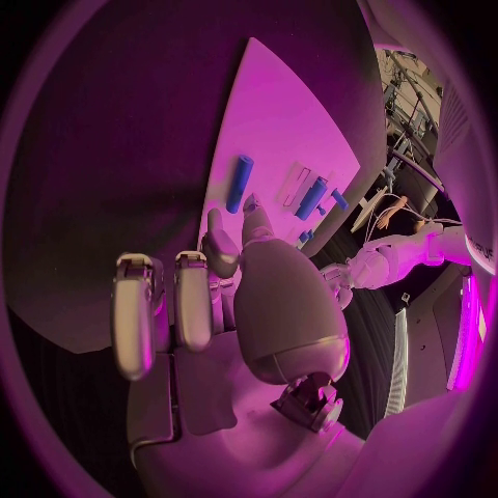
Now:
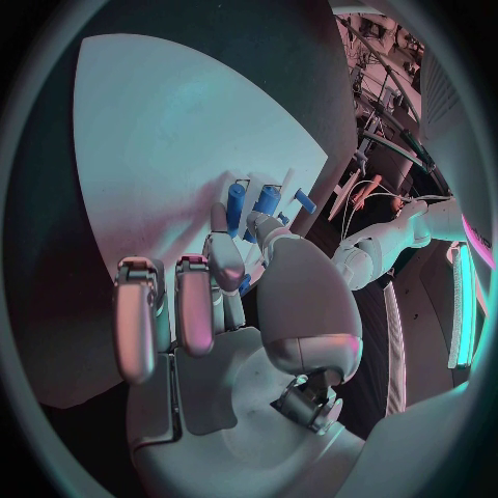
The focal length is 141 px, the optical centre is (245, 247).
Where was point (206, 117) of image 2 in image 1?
[297, 121]
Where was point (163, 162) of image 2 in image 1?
[269, 139]
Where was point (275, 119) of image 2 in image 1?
[330, 132]
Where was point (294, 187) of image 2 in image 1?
[332, 185]
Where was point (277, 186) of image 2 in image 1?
[325, 180]
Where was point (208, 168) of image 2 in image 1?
[289, 153]
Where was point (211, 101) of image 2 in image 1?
[301, 112]
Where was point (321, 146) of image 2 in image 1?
[355, 157]
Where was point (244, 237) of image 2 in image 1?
[296, 212]
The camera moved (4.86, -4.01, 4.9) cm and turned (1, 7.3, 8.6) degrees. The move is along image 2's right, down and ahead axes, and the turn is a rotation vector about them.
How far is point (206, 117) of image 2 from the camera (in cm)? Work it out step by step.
Match in image 1: (297, 121)
Lens distortion: too large to triangulate
Estimated depth ≈ 7.8 cm
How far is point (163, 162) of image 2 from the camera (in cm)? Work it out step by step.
Match in image 1: (269, 139)
Lens distortion: too large to triangulate
Estimated depth ≈ 7.6 cm
